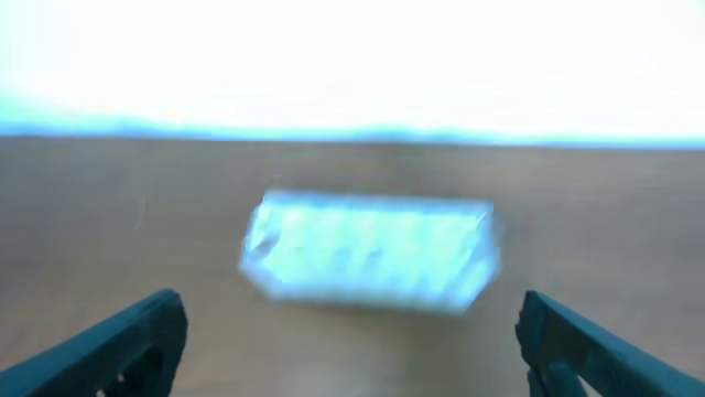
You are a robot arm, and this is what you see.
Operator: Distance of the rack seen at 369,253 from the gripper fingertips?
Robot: 163 millimetres
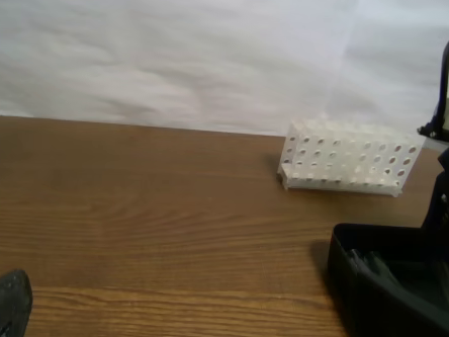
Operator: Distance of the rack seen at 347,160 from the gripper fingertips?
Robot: 434 millimetres
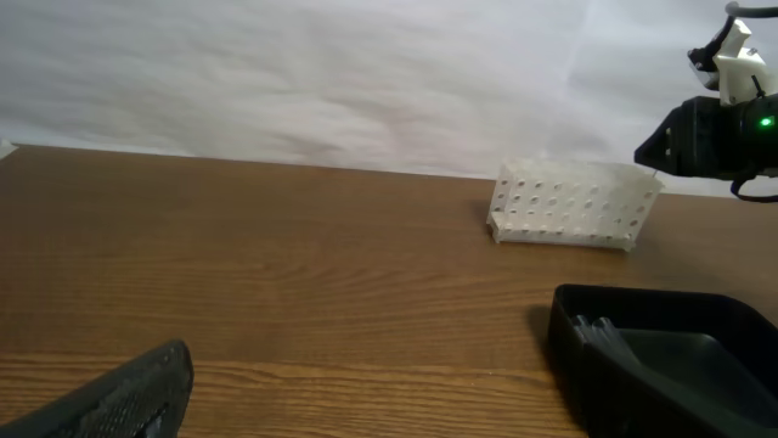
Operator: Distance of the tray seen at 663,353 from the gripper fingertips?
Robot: 354 millimetres
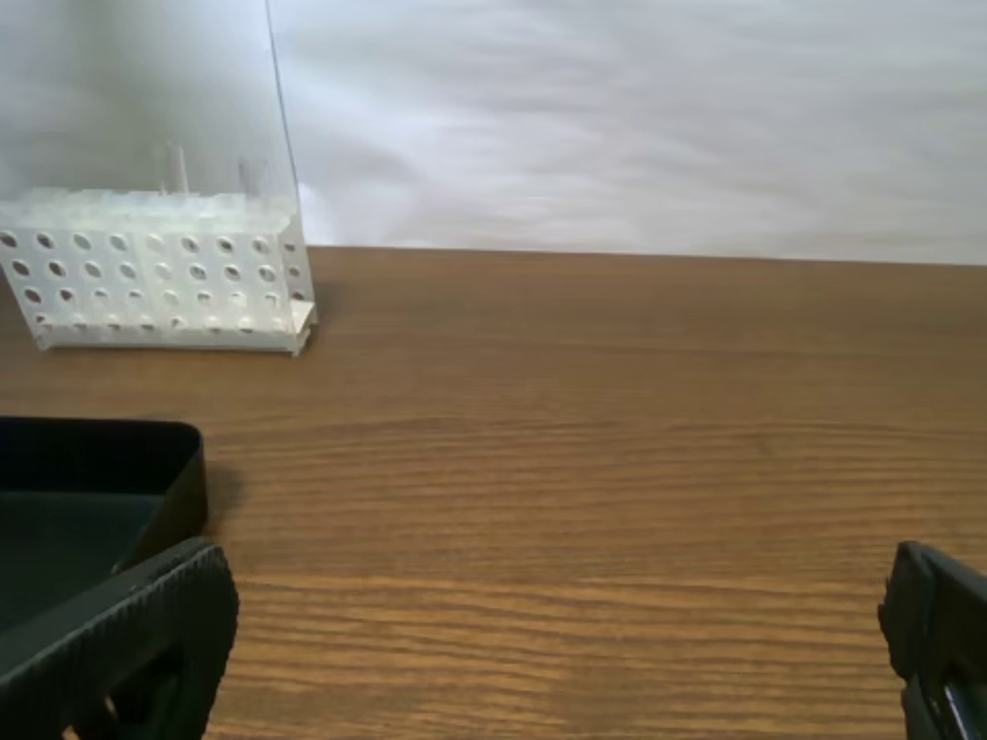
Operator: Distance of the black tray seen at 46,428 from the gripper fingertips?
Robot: 327 millimetres
